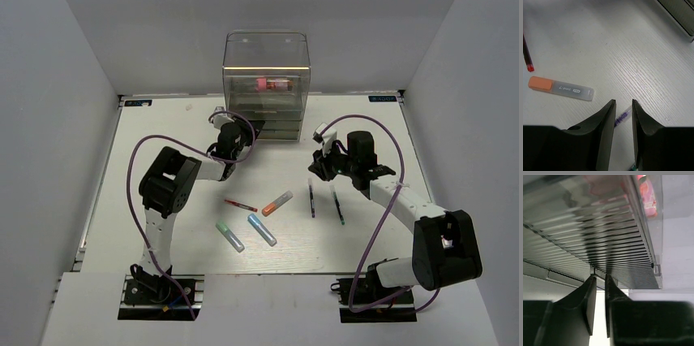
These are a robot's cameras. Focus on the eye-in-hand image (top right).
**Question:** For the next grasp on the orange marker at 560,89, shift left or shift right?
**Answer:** left

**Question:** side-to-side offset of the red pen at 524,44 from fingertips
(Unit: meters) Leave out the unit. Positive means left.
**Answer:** +0.199

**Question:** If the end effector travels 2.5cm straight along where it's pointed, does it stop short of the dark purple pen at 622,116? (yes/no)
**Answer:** yes

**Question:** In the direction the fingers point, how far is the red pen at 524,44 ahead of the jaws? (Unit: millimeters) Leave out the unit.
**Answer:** 150

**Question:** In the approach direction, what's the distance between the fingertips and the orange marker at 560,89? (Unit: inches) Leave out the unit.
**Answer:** 2.8

